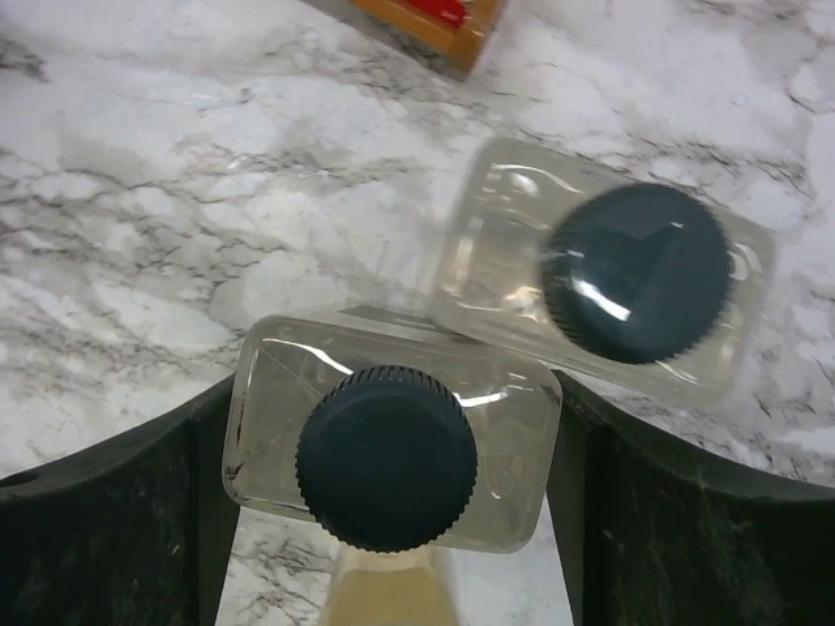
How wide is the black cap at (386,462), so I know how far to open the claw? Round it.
0.03 meters
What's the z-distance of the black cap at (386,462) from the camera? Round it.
0.09 meters
